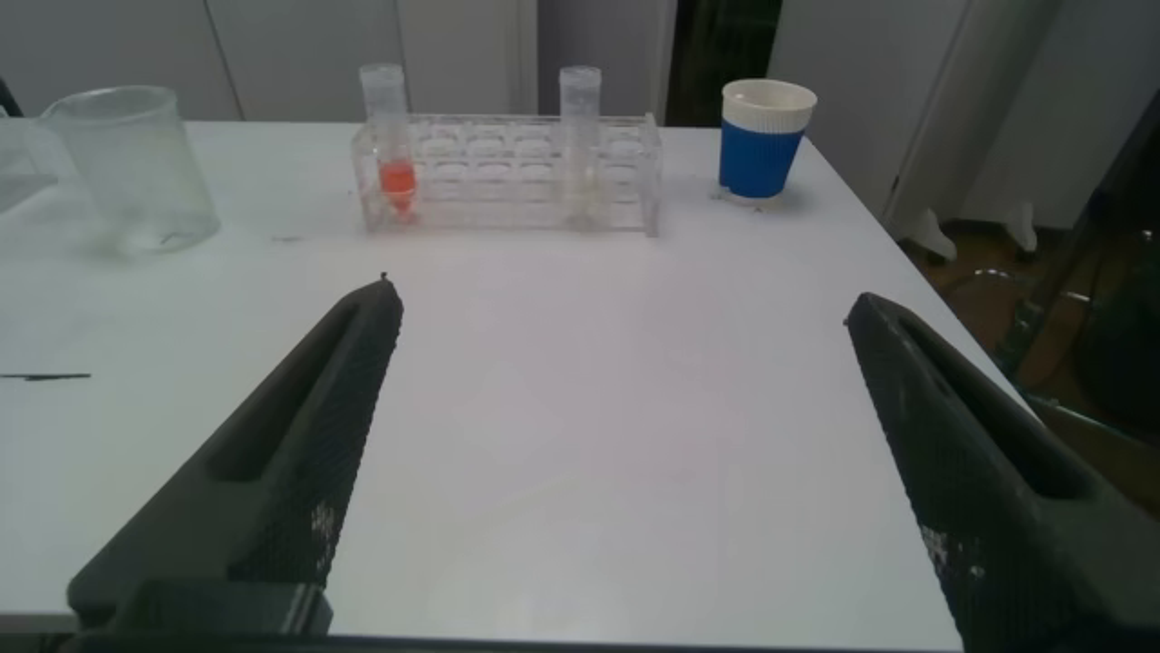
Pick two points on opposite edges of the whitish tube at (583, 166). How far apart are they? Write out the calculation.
True span ~ 12.5 cm
Opposite edges: (580, 65), (585, 229)
Span in pixels = sqrt((585 - 580)**2 + (229 - 65)**2) = 164 px
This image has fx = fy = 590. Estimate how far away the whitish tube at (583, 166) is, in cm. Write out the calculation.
Depth = focal length * true span / span in pixels = 590 * 12.5 / 164 = 45.0 cm
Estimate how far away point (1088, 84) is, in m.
1.587
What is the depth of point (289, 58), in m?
1.298
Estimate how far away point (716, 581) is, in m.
0.259
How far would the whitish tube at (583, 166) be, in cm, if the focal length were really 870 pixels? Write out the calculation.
Depth = focal length * true span / span in pixels = 870 * 12.5 / 164 = 66.3 cm
